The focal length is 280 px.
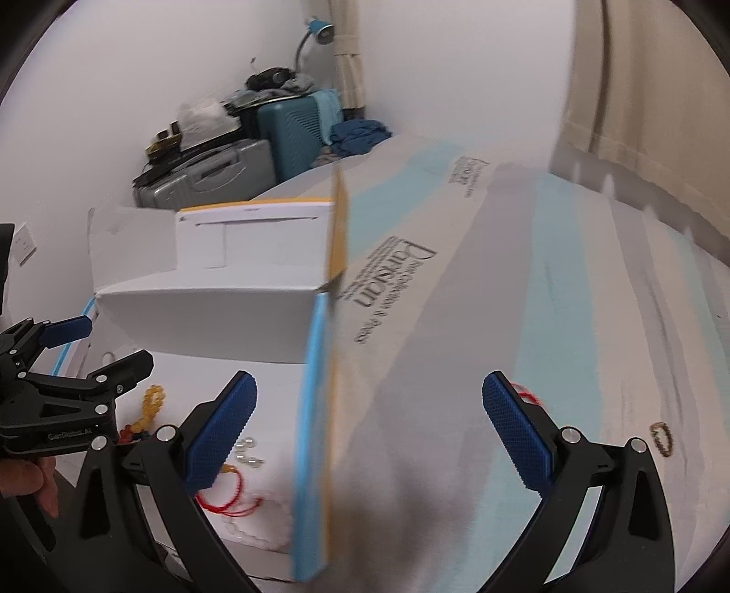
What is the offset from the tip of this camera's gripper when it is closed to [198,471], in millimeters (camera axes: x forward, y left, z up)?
(-73, 50, -12)

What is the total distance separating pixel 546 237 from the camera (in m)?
0.567

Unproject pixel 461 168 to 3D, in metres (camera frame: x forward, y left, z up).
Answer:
(0.814, -0.289, 0.419)

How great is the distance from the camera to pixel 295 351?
12.10 inches

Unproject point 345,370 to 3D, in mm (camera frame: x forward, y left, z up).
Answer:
(321, 33, -86)

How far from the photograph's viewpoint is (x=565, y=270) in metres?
0.479

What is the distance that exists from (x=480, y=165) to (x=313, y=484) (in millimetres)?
956

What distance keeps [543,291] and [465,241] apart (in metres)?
0.188

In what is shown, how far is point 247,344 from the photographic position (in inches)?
11.83

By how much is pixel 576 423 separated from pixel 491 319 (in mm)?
195

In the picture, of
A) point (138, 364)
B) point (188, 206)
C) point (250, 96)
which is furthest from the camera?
point (250, 96)

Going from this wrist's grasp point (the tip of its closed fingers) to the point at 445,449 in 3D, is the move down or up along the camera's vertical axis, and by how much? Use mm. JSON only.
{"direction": "down", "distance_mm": 118}

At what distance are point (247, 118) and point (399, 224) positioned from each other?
0.686 meters

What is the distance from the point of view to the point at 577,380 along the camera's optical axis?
0.976 ft

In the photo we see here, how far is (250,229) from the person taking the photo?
1.485ft

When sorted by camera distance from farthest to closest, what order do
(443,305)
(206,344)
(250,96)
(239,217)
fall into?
(250,96) > (239,217) > (443,305) > (206,344)

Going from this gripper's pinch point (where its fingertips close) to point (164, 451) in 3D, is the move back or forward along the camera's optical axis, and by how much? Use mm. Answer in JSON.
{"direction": "back", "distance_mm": 78}

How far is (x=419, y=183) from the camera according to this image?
75.6cm

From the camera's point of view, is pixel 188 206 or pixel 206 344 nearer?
pixel 206 344

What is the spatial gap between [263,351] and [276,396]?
0.055 meters

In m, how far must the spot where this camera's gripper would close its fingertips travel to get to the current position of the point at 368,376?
0.195

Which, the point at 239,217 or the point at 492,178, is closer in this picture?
the point at 239,217

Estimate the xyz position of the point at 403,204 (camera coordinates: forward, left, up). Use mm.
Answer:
(660, -75, 226)

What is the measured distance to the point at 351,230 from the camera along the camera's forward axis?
57.0cm

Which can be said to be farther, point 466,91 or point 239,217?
point 466,91

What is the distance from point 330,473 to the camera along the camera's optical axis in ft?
0.769

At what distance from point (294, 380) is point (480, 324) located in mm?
261
